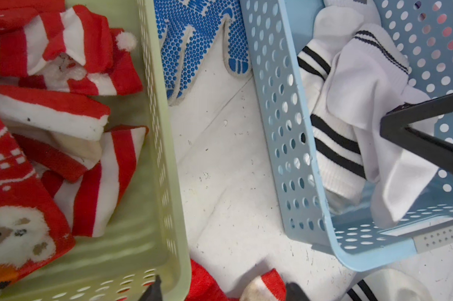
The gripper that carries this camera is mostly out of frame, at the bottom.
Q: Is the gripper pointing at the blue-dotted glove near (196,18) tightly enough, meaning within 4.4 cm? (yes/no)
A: No
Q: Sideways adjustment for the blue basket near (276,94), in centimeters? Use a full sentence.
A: The left/right gap between the gripper fingers and the blue basket near (276,94) measures 4.3 cm to the right.
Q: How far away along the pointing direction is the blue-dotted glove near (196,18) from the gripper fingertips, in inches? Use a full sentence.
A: To be level with the blue-dotted glove near (196,18), the gripper must still advance 9.4 in.
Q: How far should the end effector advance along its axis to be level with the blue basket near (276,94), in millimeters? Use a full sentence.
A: The along-axis distance from the fingertips to the blue basket near (276,94) works out to 160 mm.
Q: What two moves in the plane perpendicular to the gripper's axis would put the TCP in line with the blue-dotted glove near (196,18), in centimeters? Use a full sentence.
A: The gripper should go 3.3 cm to the left and 8.4 cm up.
